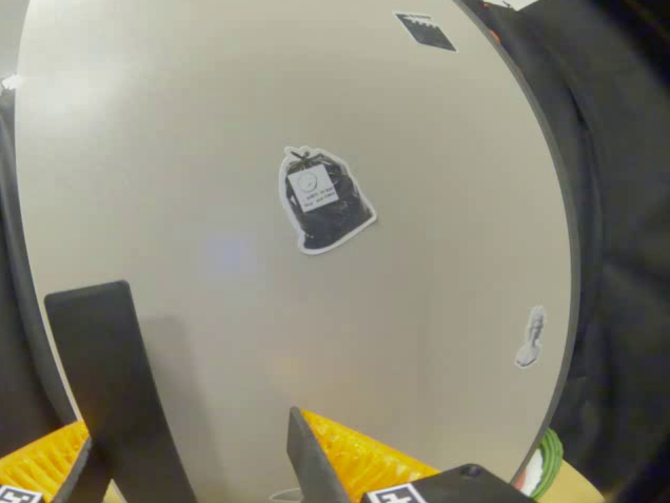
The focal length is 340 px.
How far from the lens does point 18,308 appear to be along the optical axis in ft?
1.690

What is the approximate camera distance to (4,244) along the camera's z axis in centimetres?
51.3

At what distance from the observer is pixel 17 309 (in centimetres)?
51.2

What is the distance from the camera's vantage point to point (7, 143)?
1.762 feet

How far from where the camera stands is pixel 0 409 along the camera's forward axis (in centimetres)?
37.7
